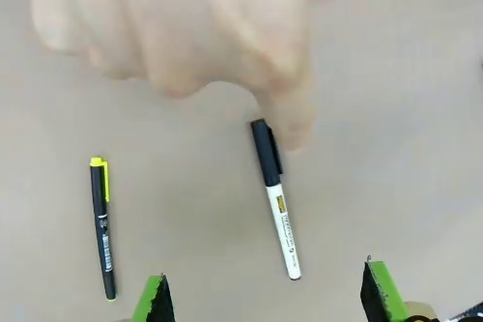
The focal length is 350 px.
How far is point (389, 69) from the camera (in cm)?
25.1
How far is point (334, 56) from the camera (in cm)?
24.8
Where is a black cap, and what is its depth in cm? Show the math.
Position in the image: (264, 153)
Opposite edges: (259, 119), (275, 183)
Size in the image = √((275 - 259)² + (183 - 119)²) = 66 px
True size ≈ 5.1 cm
Distance = focal length × true size / size in the image = 350 × 5.1 / 66 = 27.0 cm
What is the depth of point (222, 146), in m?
0.266
